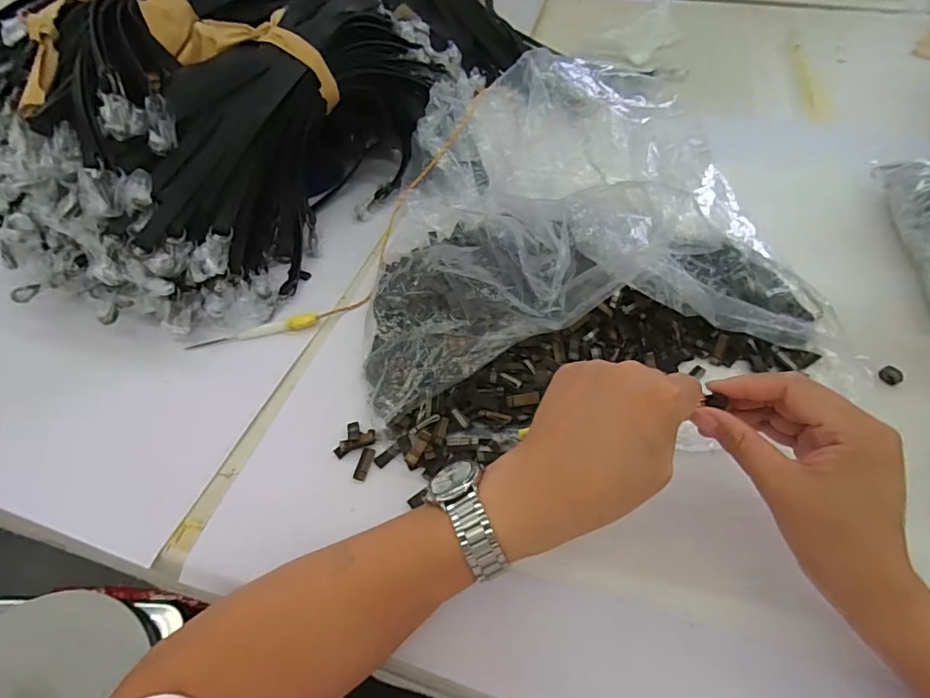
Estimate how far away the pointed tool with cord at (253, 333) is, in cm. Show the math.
Edge pixels: (186, 346), (318, 321)
True size: about 13.8 cm
Size in the image = sqrt((318 - 186)^2 + (346 - 321)^2) = 134 px
Focal length: about 490 px
Distance = focal length * true size / size in the image = 490 * 13.8 / 134 = 50.5 cm
